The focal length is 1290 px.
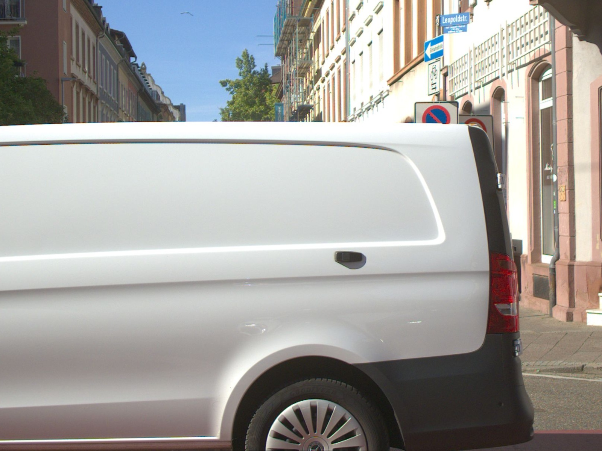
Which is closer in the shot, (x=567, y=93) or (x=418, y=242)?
(x=418, y=242)

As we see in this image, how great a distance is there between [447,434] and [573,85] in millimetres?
11553

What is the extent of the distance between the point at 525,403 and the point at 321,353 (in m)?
0.94

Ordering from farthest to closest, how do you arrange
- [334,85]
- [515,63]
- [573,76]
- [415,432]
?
[334,85], [515,63], [573,76], [415,432]

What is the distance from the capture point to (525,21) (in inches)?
783

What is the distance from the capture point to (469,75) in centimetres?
2414

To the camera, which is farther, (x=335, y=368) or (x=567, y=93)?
(x=567, y=93)

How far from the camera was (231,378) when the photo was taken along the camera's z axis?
5.98 metres

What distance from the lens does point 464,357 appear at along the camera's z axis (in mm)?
5859

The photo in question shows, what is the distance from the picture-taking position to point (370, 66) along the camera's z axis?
4300cm

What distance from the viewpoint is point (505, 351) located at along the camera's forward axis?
5.85m

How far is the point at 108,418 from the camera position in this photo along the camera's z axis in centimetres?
604

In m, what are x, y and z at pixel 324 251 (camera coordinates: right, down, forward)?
(0.11, 0.12, 5.99)

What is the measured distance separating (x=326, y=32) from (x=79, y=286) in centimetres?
5820

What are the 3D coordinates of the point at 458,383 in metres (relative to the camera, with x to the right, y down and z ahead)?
(0.71, 0.70, 5.80)

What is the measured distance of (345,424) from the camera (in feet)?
19.2

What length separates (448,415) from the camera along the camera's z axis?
19.2ft

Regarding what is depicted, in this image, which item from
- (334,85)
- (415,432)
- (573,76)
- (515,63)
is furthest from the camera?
(334,85)

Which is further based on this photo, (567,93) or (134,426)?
(567,93)

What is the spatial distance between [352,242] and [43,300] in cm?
147

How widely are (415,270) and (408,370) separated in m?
0.50

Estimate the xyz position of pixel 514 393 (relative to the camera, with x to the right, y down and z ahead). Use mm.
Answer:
(963, 754, 5845)

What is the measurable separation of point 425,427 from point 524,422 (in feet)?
1.48
